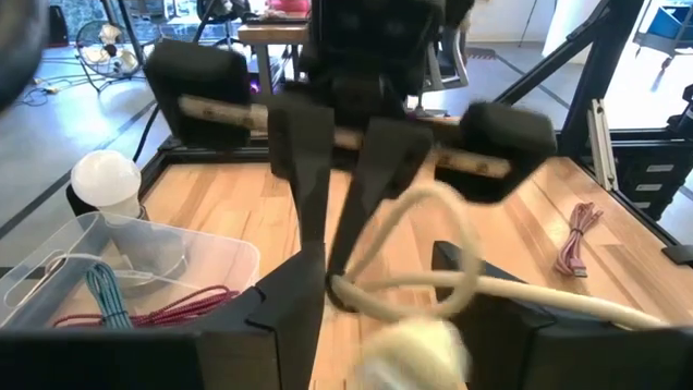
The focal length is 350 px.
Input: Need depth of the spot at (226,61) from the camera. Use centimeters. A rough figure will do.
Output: 16
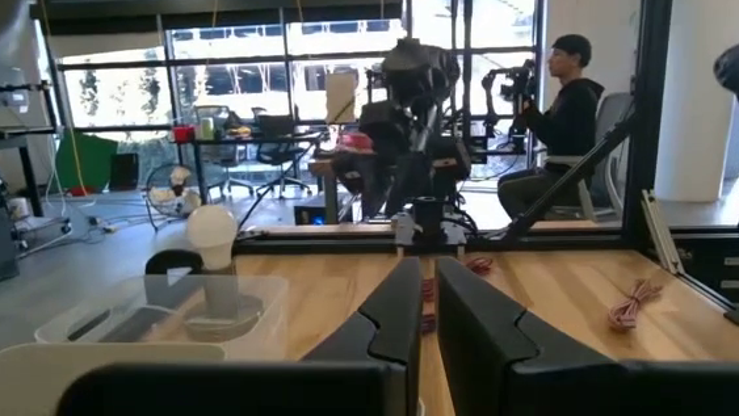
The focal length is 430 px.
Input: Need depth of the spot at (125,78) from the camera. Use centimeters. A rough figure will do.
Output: 458
